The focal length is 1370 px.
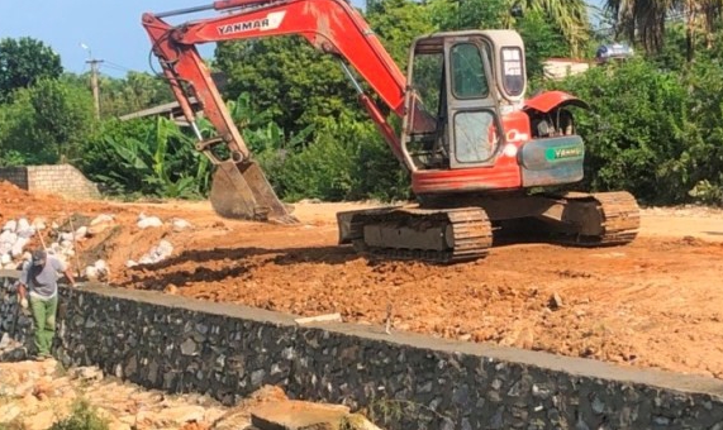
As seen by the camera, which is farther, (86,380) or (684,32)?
(684,32)

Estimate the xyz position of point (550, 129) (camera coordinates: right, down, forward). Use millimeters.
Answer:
(2024, -916, 14645)

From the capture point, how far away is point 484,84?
560 inches

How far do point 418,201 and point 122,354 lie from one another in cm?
393

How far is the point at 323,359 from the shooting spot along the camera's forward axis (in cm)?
1192

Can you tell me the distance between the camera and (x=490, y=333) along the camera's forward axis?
1098 cm

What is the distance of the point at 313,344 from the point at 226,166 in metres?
4.46

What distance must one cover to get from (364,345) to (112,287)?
22.2 feet

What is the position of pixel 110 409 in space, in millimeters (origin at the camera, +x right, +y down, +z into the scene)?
(-2570, 1994, 14045)

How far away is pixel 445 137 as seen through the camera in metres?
14.3

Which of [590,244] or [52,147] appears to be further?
[52,147]

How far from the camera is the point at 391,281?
13868 mm

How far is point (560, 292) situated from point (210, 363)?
12.8 ft

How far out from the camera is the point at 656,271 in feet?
40.4

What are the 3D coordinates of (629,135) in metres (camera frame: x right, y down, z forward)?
(4.77, -1.41, 24.22)

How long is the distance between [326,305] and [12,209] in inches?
630

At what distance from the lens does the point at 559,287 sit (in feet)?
39.7

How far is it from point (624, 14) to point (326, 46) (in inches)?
790

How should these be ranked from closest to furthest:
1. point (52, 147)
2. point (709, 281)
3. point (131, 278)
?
1. point (709, 281)
2. point (131, 278)
3. point (52, 147)

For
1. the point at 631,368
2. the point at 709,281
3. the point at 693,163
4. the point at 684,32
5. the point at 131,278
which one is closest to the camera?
the point at 631,368

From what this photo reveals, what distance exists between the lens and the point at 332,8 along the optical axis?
15672 mm

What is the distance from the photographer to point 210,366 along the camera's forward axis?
13.8m

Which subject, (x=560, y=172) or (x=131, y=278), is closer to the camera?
(x=560, y=172)
